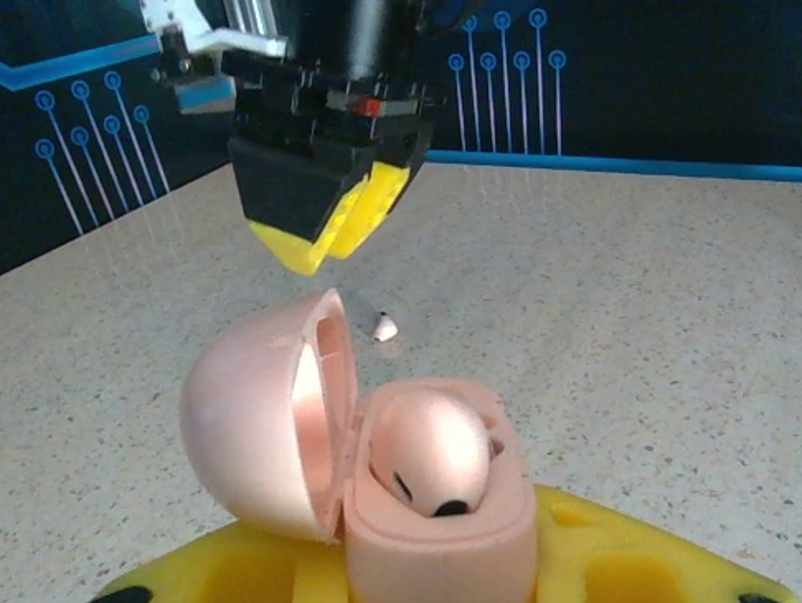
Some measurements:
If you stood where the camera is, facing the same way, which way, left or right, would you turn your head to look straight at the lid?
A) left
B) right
A
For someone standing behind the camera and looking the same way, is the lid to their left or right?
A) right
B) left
B
